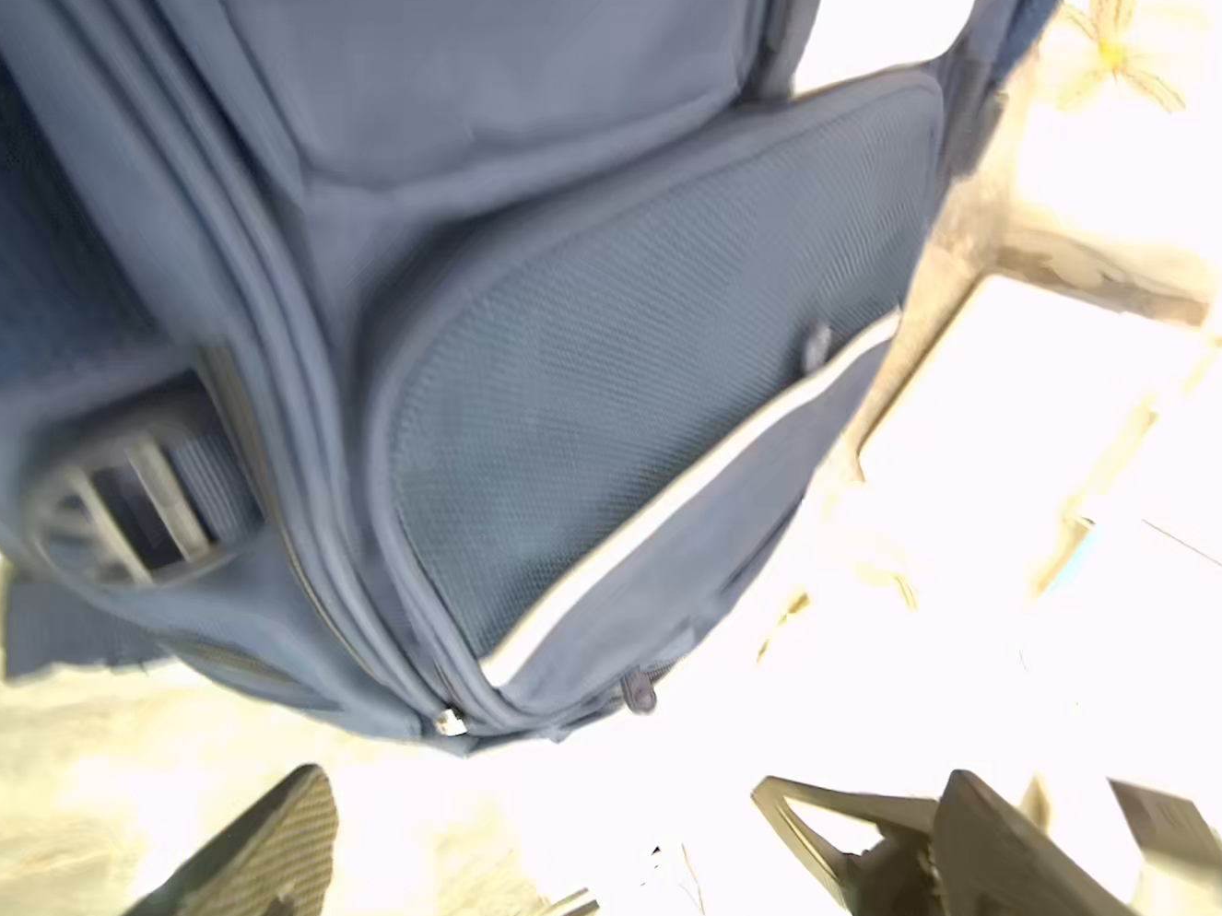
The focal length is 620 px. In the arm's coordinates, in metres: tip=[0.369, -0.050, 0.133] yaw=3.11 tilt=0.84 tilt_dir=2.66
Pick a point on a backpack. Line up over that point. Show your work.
Backpack: at (336, 256)
Going straight down, the gripper lands at: (405, 556)
Error right in the image ≈ 0.007 m (measured in the arm's xy plane; from this camera angle, the point appears left of the landing spot)
Error up in the image ≈ 0.057 m
Image right, in the arm's axes = (cos(yaw), sin(yaw)) = (cos(3.11), sin(3.11)) = (-1.000, 0.032)
Image up, in the arm's axes = (-sin(yaw), cos(yaw)) = (-0.032, -1.000)
Move = error right × image right + error up × image up = 0.007 × (-1.000, 0.032) + 0.057 × (-0.032, -1.000) = (-0.009, -0.057) m
Target = tip + move = (0.369, -0.050) + (-0.009, -0.057) = (0.360, -0.107) m
Distance to move = √((-0.009)² + (-0.057)²) = 0.058 m
Lined up before the move (within 0.02 m)? 0.058 ≥ 0.02, so no
